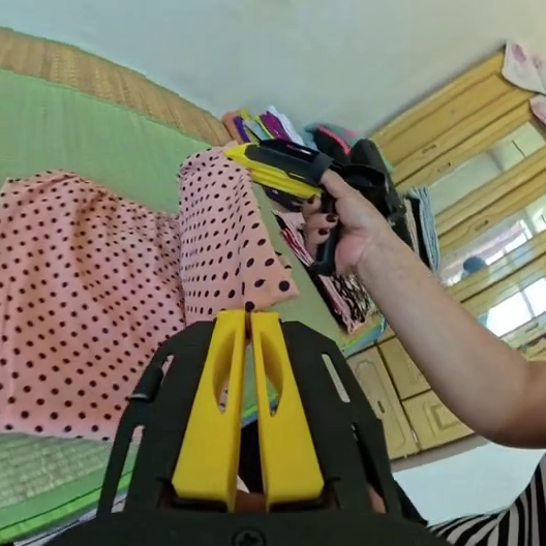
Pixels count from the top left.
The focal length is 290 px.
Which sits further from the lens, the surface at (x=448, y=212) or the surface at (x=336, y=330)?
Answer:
The surface at (x=448, y=212).
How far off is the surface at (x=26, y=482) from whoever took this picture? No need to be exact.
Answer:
Approx. 19 centimetres.
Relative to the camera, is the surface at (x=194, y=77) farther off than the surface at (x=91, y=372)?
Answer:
Yes.
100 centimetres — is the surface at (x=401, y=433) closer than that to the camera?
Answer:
No.
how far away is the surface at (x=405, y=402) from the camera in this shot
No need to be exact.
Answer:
Approx. 199 centimetres.
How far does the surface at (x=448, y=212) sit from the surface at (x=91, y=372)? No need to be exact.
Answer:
Approx. 232 centimetres.
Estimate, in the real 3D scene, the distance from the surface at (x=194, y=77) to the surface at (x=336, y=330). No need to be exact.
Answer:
Approx. 131 centimetres.
